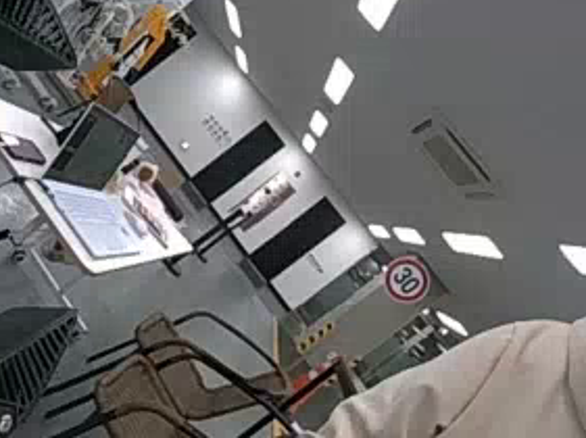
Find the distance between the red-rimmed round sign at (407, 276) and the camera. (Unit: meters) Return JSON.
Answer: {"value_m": 4.605}
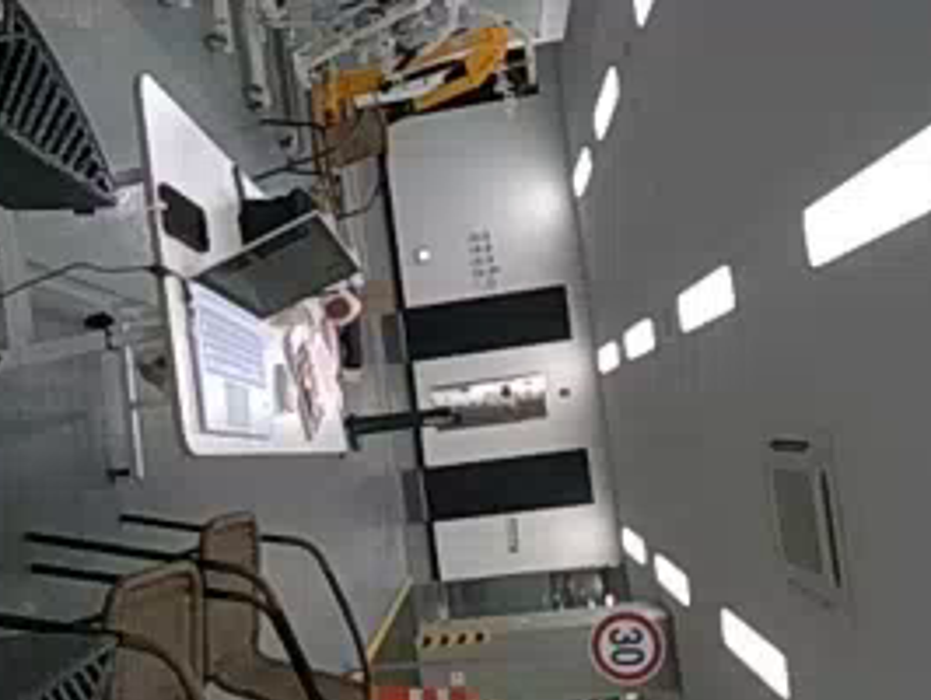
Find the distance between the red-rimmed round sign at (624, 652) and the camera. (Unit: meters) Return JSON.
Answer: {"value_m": 4.687}
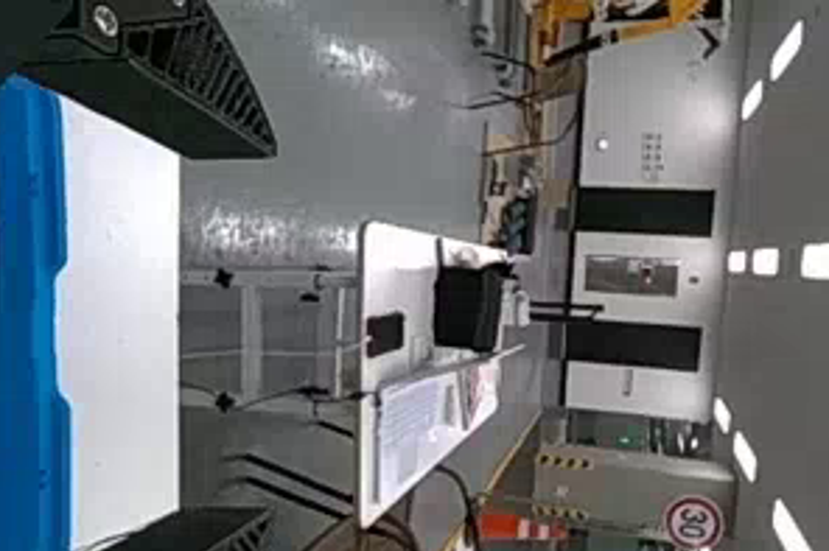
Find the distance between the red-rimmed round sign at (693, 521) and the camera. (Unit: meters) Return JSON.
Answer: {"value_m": 4.775}
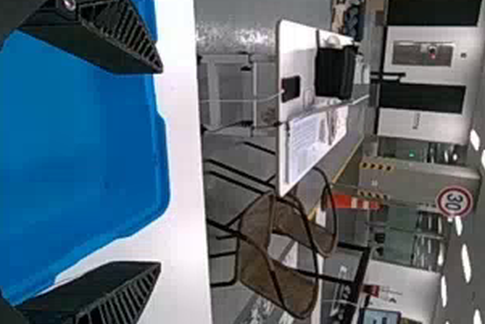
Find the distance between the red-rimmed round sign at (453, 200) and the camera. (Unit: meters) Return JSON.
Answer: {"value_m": 4.726}
